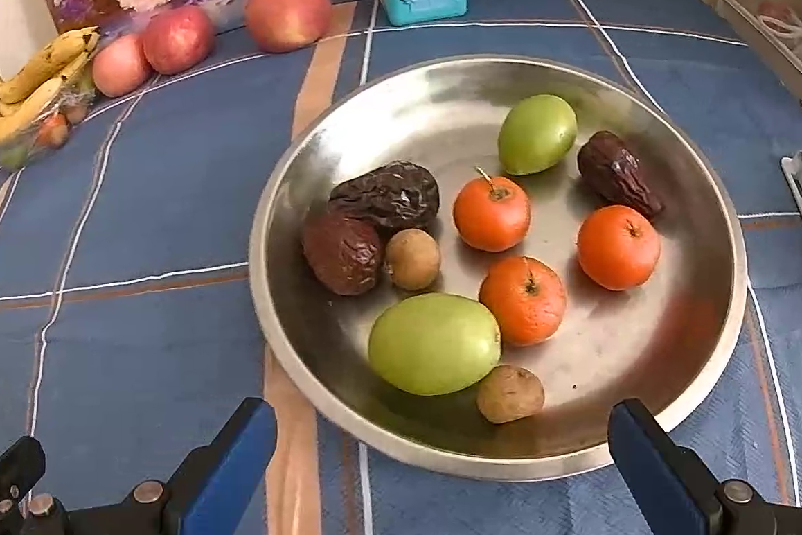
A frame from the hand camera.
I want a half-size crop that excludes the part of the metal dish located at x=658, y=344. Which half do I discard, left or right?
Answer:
right
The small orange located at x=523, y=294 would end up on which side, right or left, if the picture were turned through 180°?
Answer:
left
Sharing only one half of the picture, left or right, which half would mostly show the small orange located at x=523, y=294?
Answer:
right
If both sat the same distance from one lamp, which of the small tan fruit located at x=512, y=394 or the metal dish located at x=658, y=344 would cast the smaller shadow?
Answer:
the small tan fruit
